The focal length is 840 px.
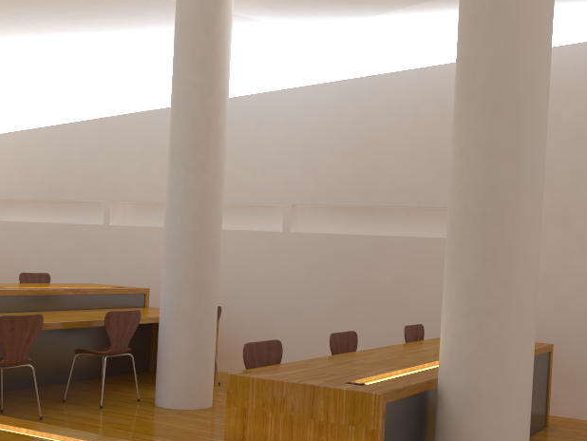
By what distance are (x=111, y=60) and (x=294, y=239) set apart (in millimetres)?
3073

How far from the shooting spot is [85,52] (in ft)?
30.5

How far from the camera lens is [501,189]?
366 centimetres

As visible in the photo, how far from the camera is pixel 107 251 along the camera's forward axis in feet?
29.4

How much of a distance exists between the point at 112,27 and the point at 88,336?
3075 millimetres

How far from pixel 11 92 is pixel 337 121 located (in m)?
4.35

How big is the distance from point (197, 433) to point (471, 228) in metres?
2.48

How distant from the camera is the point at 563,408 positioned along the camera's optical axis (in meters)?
6.54

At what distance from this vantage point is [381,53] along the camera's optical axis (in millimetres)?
7667

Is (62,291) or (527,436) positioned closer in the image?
(527,436)

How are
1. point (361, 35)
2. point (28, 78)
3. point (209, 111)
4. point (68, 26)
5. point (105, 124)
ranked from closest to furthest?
1. point (209, 111)
2. point (361, 35)
3. point (68, 26)
4. point (105, 124)
5. point (28, 78)

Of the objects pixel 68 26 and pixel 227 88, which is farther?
pixel 68 26

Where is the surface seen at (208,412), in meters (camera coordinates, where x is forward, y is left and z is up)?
(6.02, 0.61, -1.38)

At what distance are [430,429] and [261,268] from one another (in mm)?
4197

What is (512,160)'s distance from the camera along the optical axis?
3664 millimetres

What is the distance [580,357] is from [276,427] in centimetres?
370

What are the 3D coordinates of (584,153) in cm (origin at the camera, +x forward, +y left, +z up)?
(660, -229, 53)

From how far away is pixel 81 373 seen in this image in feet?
23.4

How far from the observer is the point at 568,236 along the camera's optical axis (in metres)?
6.62

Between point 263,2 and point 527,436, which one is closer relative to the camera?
point 527,436

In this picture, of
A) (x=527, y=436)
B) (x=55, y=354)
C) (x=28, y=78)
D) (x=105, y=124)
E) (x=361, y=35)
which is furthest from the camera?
(x=28, y=78)

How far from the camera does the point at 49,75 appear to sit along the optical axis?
9.68m

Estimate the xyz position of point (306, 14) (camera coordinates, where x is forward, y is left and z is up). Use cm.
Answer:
(737, -11, 177)
